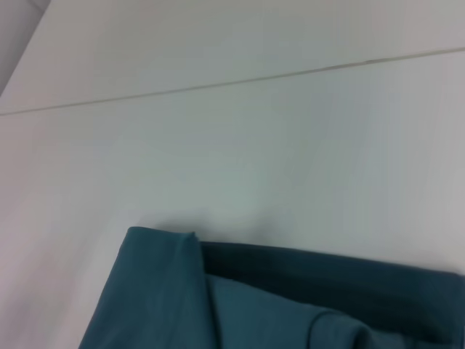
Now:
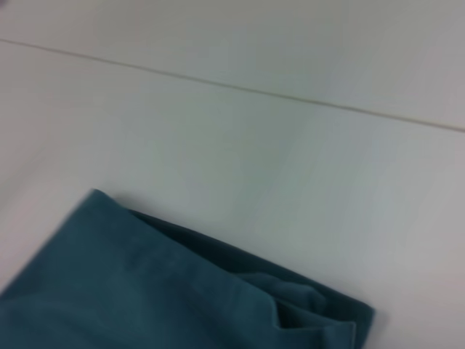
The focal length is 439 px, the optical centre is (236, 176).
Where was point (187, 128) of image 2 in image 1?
[216, 138]
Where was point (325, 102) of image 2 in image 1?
[350, 64]
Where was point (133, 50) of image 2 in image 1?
[145, 80]
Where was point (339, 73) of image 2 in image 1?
[356, 29]
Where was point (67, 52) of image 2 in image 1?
[86, 103]
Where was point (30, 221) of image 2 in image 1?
[93, 276]
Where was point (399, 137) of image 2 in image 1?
[443, 73]
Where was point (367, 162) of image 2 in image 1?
[415, 112]
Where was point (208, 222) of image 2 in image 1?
[262, 228]
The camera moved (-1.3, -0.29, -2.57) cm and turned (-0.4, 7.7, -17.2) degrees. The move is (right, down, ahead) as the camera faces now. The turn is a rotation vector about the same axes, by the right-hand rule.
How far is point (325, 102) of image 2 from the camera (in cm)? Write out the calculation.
Same point in image 1: (350, 64)
Lens distortion: small
Corrected for the turn = (350, 64) rotated by (0.4, -7.7, 17.2) degrees = (317, 93)
Parallax in y = 93 - 102 = -9 px, too small to triangulate
Depth by eye ~ 38.3 cm
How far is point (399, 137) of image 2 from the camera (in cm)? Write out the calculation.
Same point in image 1: (443, 73)
Lens distortion: small
Corrected for the turn = (443, 73) rotated by (0.4, -7.7, 17.2) degrees = (396, 129)
Parallax in y = 129 - 137 = -8 px, too small to triangulate
Depth by eye ~ 34.3 cm
